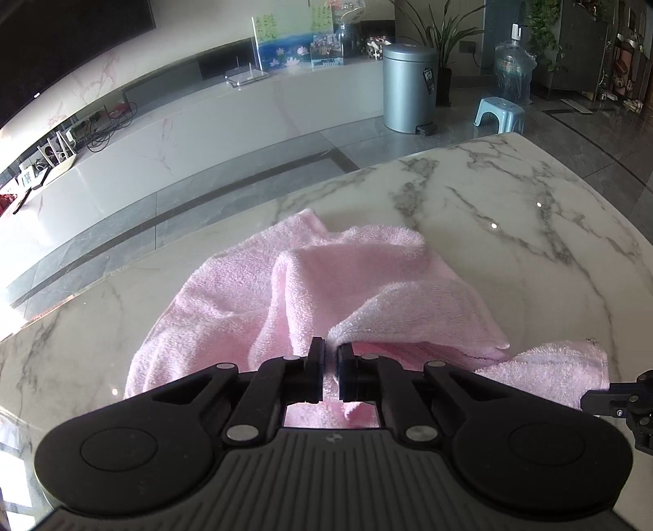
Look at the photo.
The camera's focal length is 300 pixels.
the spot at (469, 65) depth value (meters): 1.59
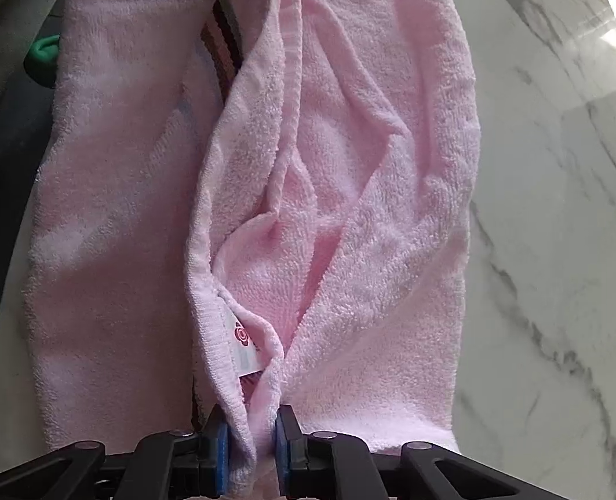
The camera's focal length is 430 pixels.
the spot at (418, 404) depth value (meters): 0.17
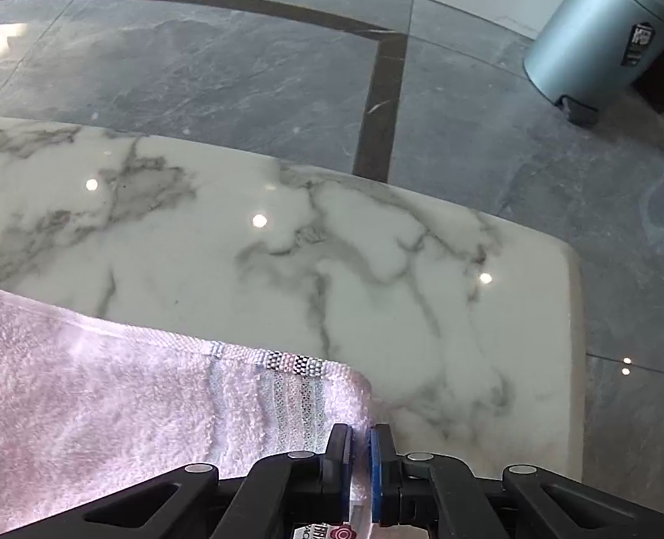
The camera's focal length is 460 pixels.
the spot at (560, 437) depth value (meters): 0.23
